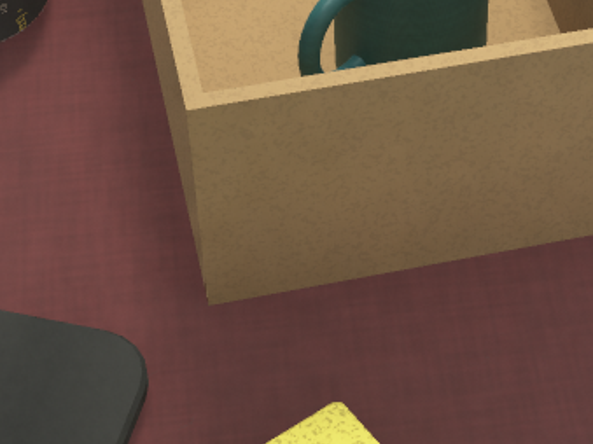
Prompt: Report the depth value at the spot at pixel [420, 88].
A) 89.4 inches
B) 30.4 inches
C) 43.6 inches
D) 62.4 inches
Response: B

Prompt: Say the depth of the spot at pixel [455, 212].
A) 8.3 inches
B) 16.5 inches
C) 32.8 inches
D) 65.4 inches
Response: C

Prompt: what depth is the spot at pixel [95, 100] at
A) 55.5 inches
B) 84.1 inches
C) 24.1 inches
D) 36.6 inches
Response: D

Prompt: Quick one: the spot at pixel [221, 27] or the spot at pixel [291, 233], which is farther out from the camera?
A) the spot at pixel [291, 233]
B) the spot at pixel [221, 27]
Response: B

Prompt: How far is the spot at pixel [515, 250] from me, looking through this camera?
A) 33.8 inches
B) 17.3 inches
C) 66.3 inches
Response: A

